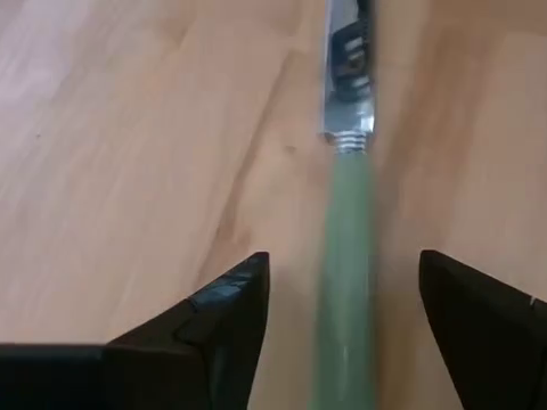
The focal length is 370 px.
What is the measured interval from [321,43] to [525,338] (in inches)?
4.75

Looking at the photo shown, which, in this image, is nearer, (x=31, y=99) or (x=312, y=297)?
(x=312, y=297)

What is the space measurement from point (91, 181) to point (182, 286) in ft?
0.187

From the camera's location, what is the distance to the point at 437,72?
0.124 metres

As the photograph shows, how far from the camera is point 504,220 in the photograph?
102mm

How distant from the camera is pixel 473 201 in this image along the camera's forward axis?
4.17 inches

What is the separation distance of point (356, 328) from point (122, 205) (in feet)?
0.298

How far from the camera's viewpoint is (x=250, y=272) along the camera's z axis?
0.089m

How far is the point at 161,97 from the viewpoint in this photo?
0.493ft

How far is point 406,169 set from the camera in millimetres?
115

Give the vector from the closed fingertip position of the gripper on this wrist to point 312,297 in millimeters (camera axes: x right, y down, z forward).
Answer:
(-9, 8, 0)

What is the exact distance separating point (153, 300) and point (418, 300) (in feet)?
0.268

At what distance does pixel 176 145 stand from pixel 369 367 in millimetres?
100

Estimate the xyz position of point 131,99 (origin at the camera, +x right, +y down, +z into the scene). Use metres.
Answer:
(-0.056, -0.042, 0.154)

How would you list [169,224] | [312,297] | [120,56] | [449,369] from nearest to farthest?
1. [449,369]
2. [312,297]
3. [169,224]
4. [120,56]

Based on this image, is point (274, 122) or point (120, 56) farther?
point (120, 56)

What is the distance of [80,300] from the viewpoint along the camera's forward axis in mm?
127

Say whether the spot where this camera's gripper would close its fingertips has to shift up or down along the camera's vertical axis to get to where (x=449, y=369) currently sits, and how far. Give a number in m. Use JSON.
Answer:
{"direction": "down", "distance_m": 0.020}

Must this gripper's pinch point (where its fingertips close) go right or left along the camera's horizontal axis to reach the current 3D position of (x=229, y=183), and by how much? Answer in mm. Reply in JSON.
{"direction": "left", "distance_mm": 36}

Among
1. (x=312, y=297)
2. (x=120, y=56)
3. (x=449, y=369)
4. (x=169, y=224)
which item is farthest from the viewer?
(x=120, y=56)

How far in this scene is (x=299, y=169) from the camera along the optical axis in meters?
0.124

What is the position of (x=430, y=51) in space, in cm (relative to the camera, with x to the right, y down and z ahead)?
(5.6, -5.5, 12.8)

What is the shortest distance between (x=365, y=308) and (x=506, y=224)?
1.89 inches

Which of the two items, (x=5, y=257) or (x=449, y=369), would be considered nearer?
(x=449, y=369)

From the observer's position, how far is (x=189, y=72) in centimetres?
15.1

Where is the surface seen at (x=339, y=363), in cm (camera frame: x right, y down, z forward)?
(1.8, 4.4, 9.9)

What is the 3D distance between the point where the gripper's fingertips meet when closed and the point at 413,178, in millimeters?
37
